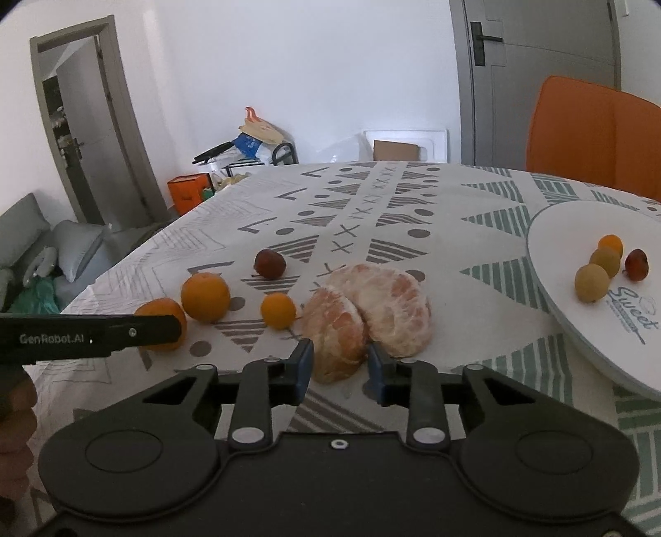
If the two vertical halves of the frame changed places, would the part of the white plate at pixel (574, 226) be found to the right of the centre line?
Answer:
No
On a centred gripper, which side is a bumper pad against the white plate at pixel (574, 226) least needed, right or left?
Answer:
Left
